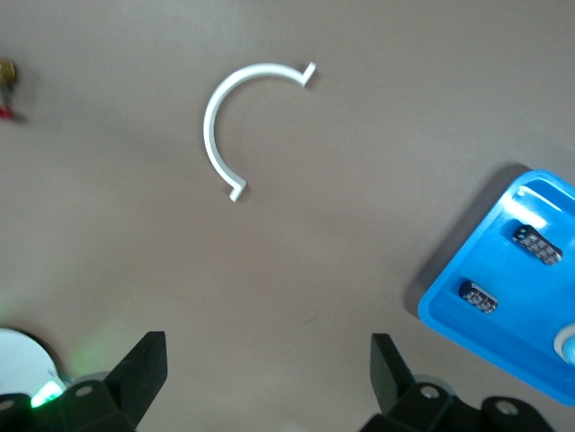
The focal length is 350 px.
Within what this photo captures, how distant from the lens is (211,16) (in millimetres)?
433

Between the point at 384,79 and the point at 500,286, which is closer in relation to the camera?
the point at 384,79

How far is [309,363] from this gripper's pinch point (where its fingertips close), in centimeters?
44.2

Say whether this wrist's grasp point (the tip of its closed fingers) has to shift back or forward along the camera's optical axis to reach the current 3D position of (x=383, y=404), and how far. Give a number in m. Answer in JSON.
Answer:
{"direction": "back", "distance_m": 0.035}

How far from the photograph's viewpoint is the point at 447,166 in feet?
1.56

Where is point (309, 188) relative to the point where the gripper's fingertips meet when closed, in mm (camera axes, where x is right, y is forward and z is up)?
(37, 325, 106)

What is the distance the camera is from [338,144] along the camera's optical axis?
47.2 centimetres

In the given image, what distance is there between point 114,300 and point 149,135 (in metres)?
0.27

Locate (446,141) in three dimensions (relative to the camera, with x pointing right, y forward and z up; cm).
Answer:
(21.0, 46.8, 10.5)

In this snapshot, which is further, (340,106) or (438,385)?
(340,106)

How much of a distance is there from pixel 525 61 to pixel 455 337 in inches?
15.15

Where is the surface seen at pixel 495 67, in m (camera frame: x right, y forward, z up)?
(0.262, 0.441, 0.195)

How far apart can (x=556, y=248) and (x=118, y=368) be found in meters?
0.56

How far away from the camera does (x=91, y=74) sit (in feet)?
1.49

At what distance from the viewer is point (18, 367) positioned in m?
0.53

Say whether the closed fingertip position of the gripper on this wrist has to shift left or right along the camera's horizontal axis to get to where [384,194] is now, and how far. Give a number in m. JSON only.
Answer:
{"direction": "right", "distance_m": 0.142}

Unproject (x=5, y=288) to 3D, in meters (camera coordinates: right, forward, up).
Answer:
(-0.450, 0.546, -0.108)

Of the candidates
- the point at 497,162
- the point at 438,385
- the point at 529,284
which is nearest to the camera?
the point at 438,385

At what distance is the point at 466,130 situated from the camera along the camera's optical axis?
0.46 metres

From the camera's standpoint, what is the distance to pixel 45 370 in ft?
1.84

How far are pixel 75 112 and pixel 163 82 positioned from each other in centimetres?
13.1

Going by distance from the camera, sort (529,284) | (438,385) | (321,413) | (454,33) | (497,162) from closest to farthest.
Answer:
(438,385)
(454,33)
(497,162)
(529,284)
(321,413)

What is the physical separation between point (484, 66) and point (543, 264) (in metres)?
0.29

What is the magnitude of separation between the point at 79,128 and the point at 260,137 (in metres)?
0.25

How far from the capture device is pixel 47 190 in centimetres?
50.0

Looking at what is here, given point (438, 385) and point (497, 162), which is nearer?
point (438, 385)

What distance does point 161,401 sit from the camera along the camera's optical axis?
23.57 inches
